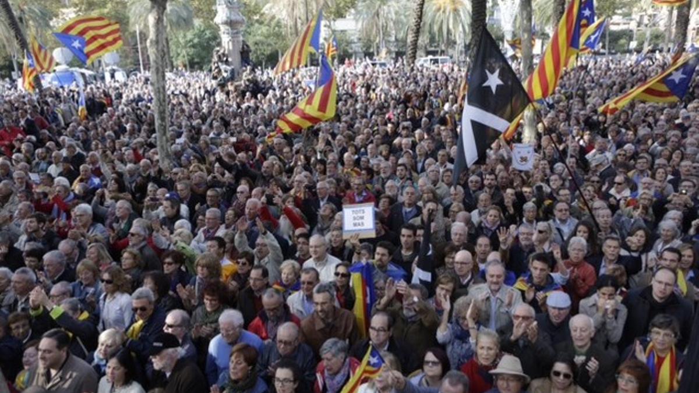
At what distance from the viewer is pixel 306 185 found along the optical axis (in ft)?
29.6

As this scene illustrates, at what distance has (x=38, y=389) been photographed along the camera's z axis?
12.8 ft

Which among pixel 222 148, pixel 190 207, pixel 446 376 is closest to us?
pixel 446 376

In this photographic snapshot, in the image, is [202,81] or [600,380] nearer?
[600,380]

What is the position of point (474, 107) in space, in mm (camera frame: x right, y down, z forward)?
(1109, -791, 6051)

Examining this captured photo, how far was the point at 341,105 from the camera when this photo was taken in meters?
19.6

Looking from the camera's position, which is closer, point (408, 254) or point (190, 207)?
point (408, 254)

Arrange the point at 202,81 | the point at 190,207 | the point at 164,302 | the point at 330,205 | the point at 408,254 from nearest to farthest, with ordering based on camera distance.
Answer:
the point at 164,302, the point at 408,254, the point at 330,205, the point at 190,207, the point at 202,81

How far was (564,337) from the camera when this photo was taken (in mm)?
4570

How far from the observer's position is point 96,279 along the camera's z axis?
235 inches

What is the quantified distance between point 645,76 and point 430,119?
10.1m

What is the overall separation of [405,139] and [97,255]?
681cm

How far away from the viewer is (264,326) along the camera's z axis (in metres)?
5.10

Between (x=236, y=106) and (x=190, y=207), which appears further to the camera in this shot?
(x=236, y=106)

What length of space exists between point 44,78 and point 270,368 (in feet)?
124

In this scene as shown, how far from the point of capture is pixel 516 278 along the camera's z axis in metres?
6.00

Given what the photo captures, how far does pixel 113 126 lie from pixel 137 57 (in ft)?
176

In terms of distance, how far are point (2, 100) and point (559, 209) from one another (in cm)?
2012

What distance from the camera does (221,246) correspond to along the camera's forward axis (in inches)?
257

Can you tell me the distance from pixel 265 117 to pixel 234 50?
17.6 metres

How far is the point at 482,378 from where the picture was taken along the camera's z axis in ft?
13.9

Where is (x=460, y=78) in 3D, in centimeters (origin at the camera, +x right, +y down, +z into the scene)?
(407, -432, 2502)

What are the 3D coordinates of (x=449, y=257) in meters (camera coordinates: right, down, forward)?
(0.89, 0.54, 6.06)
